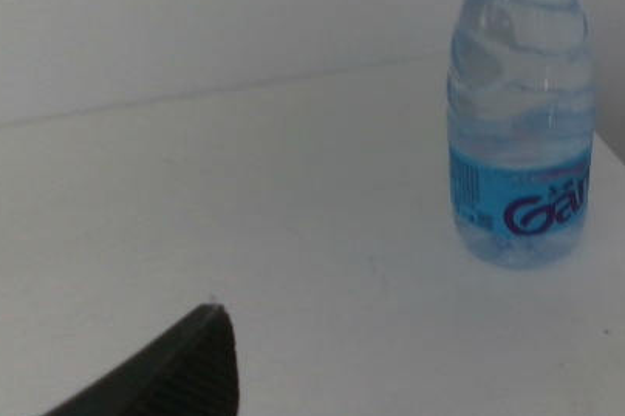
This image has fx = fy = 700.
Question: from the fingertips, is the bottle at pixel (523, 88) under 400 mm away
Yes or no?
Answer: Yes

